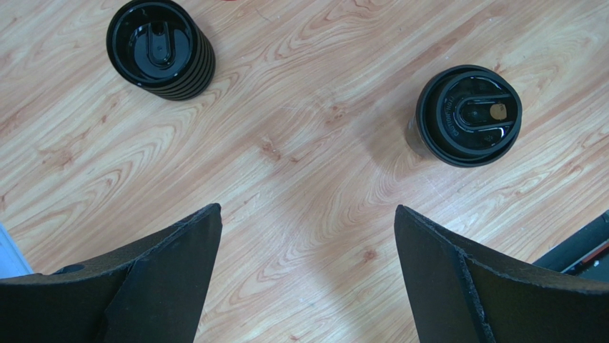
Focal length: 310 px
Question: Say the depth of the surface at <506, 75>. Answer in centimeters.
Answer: 36.1 cm

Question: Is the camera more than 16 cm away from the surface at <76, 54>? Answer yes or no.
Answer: yes

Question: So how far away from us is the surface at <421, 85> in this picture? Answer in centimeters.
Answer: 36.4 cm

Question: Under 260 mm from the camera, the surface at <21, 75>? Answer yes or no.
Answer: no

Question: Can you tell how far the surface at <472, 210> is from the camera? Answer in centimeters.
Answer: 35.7 cm

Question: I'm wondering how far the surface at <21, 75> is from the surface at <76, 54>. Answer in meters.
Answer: 0.073 m

